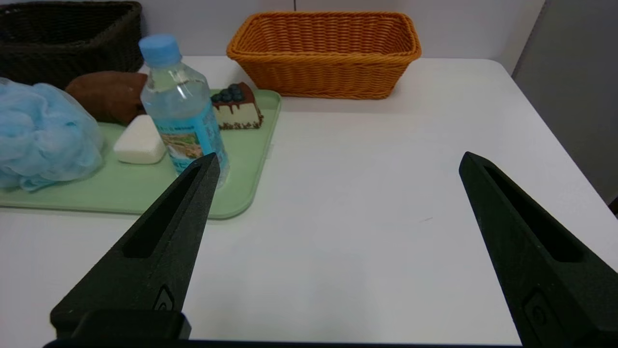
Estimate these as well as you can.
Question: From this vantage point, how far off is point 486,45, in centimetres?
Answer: 60.5 centimetres.

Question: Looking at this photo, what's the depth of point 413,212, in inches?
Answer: 13.8 inches.

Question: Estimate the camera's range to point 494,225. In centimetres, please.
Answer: 9.3 centimetres.

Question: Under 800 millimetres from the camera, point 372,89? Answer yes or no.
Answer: Yes.

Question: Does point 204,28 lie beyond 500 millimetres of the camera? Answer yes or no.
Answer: Yes.

